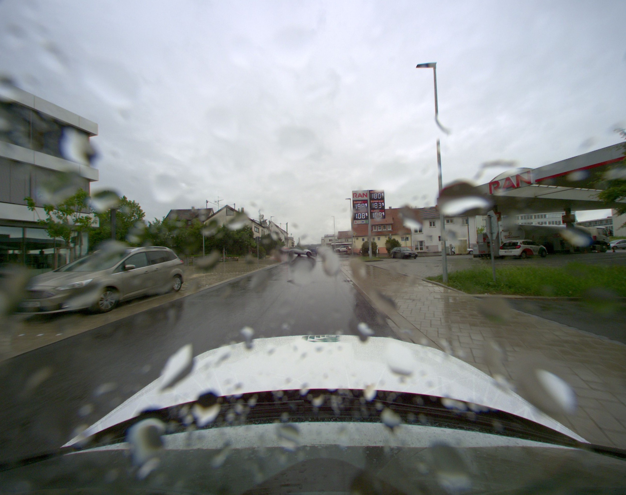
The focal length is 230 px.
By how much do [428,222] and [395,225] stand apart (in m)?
6.25

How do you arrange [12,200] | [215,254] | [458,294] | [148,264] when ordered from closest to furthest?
[458,294], [148,264], [12,200], [215,254]

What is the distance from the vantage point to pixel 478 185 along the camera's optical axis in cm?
1735

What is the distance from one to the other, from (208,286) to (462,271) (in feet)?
32.8

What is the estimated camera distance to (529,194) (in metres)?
17.7

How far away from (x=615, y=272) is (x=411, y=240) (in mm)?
41571

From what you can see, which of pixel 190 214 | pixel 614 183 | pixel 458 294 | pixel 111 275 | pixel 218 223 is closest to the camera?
pixel 111 275

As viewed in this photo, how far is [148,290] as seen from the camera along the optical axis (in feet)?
23.9

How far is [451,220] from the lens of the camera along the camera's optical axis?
45847 millimetres

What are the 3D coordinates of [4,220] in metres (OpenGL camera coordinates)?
(-21.94, 1.76, -16.46)

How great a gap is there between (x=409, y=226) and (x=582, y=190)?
1126 inches

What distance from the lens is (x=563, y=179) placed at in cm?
1339

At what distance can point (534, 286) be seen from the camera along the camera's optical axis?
6.57 m

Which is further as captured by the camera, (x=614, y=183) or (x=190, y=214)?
(x=190, y=214)

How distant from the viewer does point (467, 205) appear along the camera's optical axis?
20.5 meters

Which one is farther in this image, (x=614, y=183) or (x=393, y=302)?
(x=614, y=183)

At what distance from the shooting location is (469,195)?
18.1 m

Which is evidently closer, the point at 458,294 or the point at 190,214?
the point at 458,294

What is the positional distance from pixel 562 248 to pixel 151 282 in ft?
109

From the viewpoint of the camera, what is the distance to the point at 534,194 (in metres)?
17.8

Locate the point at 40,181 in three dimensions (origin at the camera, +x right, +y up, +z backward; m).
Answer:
(-21.31, 4.87, -18.00)

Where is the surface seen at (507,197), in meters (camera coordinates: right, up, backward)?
(14.36, 3.61, -17.71)

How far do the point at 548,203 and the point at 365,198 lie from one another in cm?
1601
